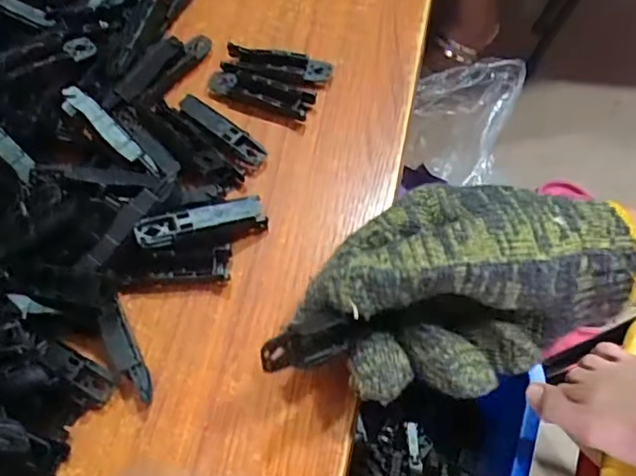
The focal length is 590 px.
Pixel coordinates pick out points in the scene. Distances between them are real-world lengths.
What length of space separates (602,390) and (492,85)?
52.3 cm

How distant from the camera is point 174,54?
353 millimetres

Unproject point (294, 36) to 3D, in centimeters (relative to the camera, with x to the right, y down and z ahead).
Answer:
(-1.5, -12.7, 36.9)

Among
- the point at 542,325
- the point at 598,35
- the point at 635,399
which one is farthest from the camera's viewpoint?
the point at 598,35

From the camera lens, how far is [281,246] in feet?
0.99

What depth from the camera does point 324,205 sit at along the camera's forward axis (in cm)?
31.1

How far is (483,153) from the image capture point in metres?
0.85

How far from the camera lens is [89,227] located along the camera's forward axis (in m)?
0.28

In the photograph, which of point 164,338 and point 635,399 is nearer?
point 164,338

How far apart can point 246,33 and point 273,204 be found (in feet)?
0.42

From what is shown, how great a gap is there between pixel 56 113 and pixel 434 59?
845 millimetres

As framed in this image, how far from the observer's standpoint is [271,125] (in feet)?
1.11

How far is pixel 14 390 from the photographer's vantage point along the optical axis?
0.26 m

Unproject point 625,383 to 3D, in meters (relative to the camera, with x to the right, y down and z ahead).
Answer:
(0.231, 0.110, 0.441)

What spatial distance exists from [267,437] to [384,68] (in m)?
0.22

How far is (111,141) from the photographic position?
0.31 meters

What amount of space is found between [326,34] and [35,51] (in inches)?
6.67

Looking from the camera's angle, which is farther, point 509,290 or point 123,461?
point 123,461

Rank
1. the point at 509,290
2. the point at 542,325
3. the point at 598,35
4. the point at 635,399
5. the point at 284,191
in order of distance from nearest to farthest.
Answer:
the point at 509,290 → the point at 542,325 → the point at 284,191 → the point at 635,399 → the point at 598,35

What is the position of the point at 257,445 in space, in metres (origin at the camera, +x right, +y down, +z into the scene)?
(-0.027, 0.091, 0.258)

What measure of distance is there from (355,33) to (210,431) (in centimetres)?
25.0

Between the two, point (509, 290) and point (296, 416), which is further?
point (296, 416)

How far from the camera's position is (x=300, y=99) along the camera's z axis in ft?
1.11
